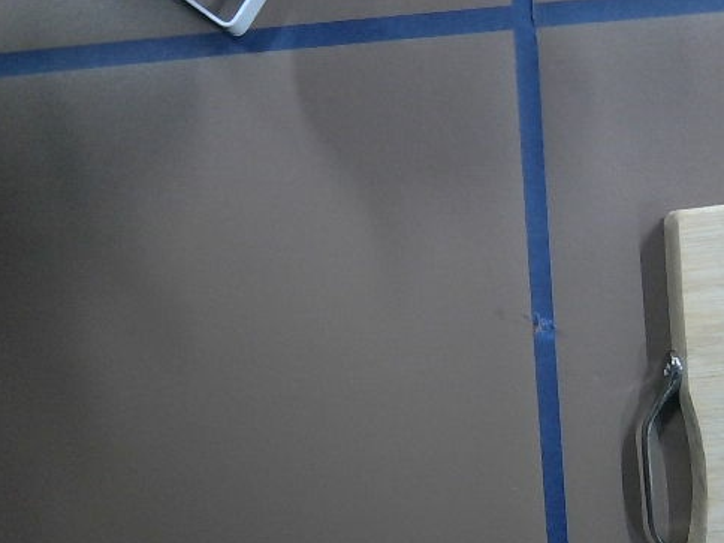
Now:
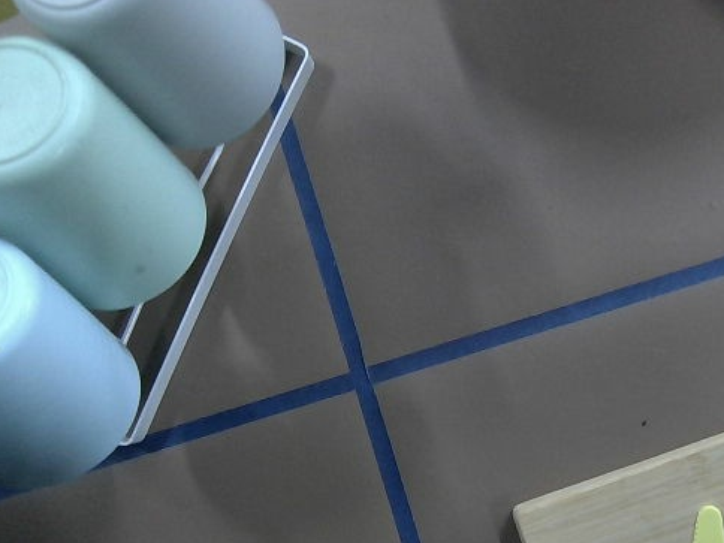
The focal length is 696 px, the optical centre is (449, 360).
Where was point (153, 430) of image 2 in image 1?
[259, 22]
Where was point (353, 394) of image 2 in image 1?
[510, 34]
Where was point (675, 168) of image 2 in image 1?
out of view
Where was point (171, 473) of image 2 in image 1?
[271, 84]
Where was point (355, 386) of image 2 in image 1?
[514, 25]
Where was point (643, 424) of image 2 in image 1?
out of view
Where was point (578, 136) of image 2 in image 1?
out of view
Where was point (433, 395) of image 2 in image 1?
[604, 57]
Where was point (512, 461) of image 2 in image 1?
[678, 159]
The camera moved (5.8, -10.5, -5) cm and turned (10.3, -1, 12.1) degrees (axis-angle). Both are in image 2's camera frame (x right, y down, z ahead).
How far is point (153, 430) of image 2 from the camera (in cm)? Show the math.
Match in image 1: (259, 22)
Lens distortion: small
With the camera's turn undone = (259, 22) rotated by (-10.3, 1, -12.1) degrees = (234, 208)
Parallax in y = 208 - 430 = -222 px
Pixels from centre = 208 - 360 = -152 px
Depth = (focal length × move down - pixels from centre × move ahead) / parallax = (696 × (-10.5) - (-152) × (-5)) / (-222) = (-7308 - 760) / (-222) = -8068 / (-222) = 36.3 cm
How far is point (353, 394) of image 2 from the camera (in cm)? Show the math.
Match in image 1: (510, 34)
Lens distortion: small
With the camera's turn undone = (510, 34) rotated by (-10.3, 1, -12.1) degrees = (465, 169)
Parallax in y = 169 - 394 = -225 px
Pixels from centre = 169 - 360 = -191 px
Depth = (focal length × move down - pixels from centre × move ahead) / parallax = (696 × (-10.5) - (-191) × (-5)) / (-225) = (-7308 - 955) / (-225) = -8263 / (-225) = 36.7 cm
